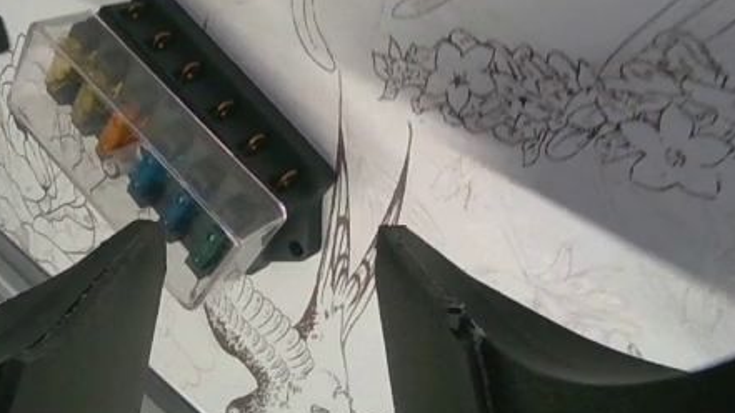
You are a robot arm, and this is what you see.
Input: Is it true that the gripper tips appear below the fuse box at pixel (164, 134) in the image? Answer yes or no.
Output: Yes.
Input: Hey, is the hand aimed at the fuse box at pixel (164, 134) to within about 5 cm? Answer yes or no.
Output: yes
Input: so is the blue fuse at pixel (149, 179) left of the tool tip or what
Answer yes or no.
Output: yes
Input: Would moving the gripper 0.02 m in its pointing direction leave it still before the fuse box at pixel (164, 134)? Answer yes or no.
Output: yes
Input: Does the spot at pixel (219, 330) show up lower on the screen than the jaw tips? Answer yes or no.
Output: Yes.
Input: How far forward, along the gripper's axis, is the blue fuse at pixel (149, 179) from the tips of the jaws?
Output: 1.5 in more.
